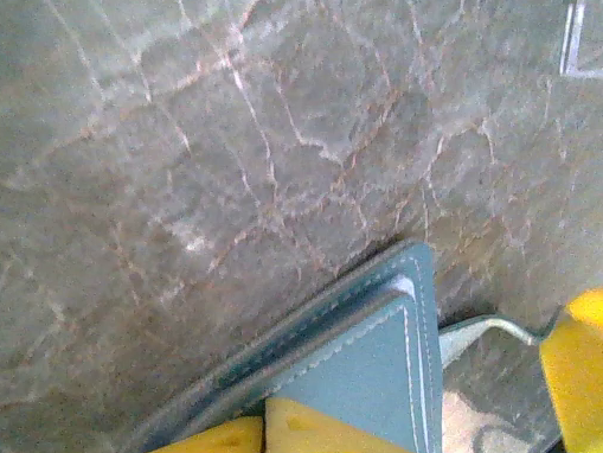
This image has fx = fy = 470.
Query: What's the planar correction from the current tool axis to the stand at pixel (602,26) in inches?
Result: 3.5 inches to the right, then 2.8 inches up
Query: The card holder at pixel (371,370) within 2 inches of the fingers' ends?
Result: Yes
